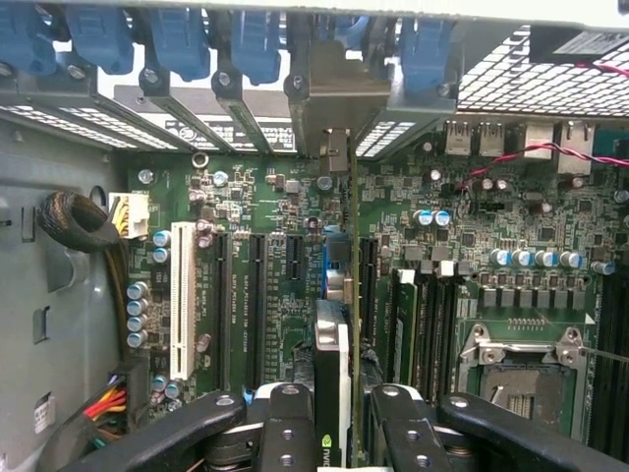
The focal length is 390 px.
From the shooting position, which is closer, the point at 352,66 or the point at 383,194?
the point at 352,66

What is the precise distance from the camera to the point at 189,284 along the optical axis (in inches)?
8.31

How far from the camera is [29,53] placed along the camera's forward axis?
0.10 meters

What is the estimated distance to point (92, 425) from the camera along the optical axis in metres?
0.18

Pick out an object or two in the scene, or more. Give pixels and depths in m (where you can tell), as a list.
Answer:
- gpu [331,343]
- green motherboard [255,196]: 0.218 m
- processor socket [521,365]: 0.225 m

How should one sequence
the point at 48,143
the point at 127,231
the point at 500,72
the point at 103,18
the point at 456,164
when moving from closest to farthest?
the point at 103,18
the point at 500,72
the point at 48,143
the point at 127,231
the point at 456,164

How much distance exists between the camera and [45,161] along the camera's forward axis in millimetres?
159

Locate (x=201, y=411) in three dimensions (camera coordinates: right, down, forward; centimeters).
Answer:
(-2.7, 4.2, 9.4)

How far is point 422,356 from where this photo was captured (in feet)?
0.73

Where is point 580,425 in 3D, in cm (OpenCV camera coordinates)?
(16.0, 11.1, 22.9)

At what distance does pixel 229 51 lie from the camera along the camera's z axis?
0.10 metres

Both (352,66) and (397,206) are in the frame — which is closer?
(352,66)

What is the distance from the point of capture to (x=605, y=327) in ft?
0.74

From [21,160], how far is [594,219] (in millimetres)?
284

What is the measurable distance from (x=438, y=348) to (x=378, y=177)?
0.10 m

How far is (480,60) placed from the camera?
0.401 ft

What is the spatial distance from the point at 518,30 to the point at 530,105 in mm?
79

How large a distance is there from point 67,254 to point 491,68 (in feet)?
0.60
